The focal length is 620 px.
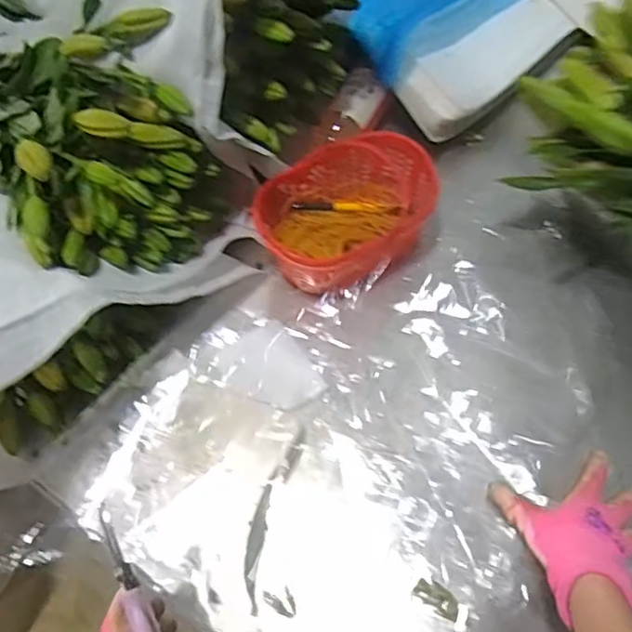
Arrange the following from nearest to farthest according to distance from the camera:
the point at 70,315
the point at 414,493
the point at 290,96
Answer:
the point at 70,315, the point at 414,493, the point at 290,96

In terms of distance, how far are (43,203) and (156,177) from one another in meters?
0.105

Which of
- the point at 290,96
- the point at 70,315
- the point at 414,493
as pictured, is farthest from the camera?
the point at 290,96

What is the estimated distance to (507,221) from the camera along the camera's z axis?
72.4 centimetres

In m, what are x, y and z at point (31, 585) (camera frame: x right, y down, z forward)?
(-0.591, 0.560, 1.280)

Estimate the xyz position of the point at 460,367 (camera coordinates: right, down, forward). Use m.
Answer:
(0.152, 0.054, 0.649)

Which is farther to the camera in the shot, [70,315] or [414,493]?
[414,493]

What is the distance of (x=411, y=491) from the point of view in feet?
1.957

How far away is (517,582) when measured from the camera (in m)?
0.549

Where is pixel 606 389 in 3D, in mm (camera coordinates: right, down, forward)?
(296, 75, 629)

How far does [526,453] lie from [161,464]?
36.1 centimetres

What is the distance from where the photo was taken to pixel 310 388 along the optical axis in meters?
0.641

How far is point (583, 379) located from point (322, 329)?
0.890 ft

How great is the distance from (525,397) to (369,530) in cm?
20.7

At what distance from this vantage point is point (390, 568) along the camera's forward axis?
22.50 inches

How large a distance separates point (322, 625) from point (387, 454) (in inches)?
6.57

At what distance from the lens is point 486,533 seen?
572 millimetres

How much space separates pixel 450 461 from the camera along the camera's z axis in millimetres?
610

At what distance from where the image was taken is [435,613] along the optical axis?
55.0 centimetres

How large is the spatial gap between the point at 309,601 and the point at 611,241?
501 mm

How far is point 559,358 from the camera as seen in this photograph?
24.83 inches

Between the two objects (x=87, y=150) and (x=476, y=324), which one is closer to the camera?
(x=87, y=150)

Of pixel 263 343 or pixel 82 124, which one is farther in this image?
pixel 263 343
